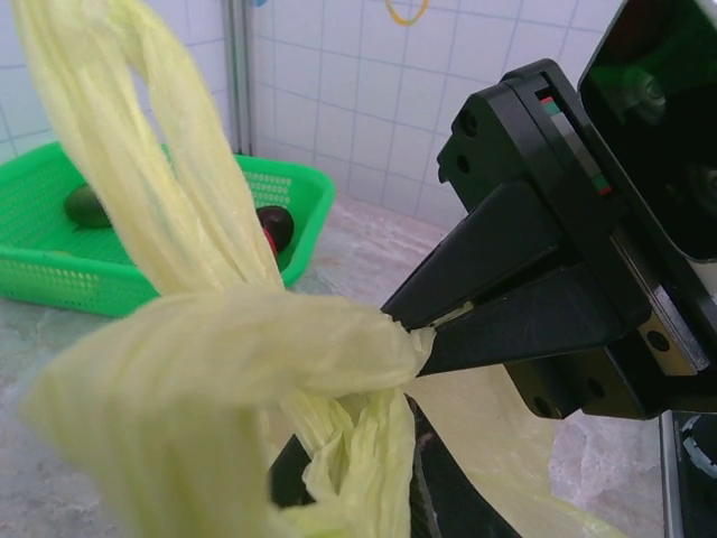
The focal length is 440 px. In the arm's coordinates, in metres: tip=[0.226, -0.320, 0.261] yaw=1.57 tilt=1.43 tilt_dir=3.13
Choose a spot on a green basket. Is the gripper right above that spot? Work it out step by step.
Green basket: at (56, 263)
Spot straight below the gripper: (363, 422)
Gap right in the picture: about -0.248 m
Gap up in the picture: about 0.250 m
Picture right, in the arm's axes = (cos(yaw), sin(yaw)) = (cos(1.57), sin(1.57)) = (0.001, 1.000)
Picture up, in the arm's axes = (-sin(yaw), cos(yaw)) = (-1.000, 0.001)
Move = gap right * picture right + gap up * picture up = -0.248 * (0.001, 1.000) + 0.250 * (-1.000, 0.001) = (-0.250, -0.248) m
Target = tip + move = (0.226, -0.320) + (-0.250, -0.248) = (-0.024, -0.568) m
Distance to move = sqrt((-0.250)^2 + (-0.248)^2) = 0.352 m
Lined up (within 0.02 m)? 0.352 >= 0.02, so no
